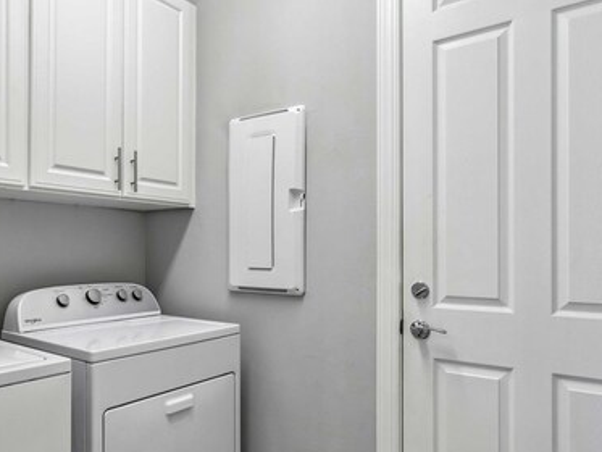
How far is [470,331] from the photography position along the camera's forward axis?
5.34 feet

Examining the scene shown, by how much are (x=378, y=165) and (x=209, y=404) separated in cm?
108

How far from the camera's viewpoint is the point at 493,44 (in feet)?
5.44

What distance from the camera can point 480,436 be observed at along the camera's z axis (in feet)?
5.21

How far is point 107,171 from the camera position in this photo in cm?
185

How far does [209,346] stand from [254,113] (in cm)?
100

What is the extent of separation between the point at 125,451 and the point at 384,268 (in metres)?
1.07

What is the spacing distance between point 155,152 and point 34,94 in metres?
0.55

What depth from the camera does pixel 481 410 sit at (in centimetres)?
159

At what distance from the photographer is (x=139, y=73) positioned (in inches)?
78.9

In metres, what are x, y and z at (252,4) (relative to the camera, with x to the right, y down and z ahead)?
(-0.22, -0.95, 2.17)

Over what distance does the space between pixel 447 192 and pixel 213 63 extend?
4.00 feet

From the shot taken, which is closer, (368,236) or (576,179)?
(576,179)

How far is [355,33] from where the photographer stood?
189cm

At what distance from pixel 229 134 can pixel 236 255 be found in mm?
534

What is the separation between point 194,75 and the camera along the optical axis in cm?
229

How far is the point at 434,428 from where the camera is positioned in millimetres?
1658

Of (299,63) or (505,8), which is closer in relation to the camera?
(505,8)

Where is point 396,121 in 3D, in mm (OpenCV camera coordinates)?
(321, -357, 1778)

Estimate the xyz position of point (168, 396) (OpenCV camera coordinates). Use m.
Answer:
(-0.46, 0.59, 1.59)
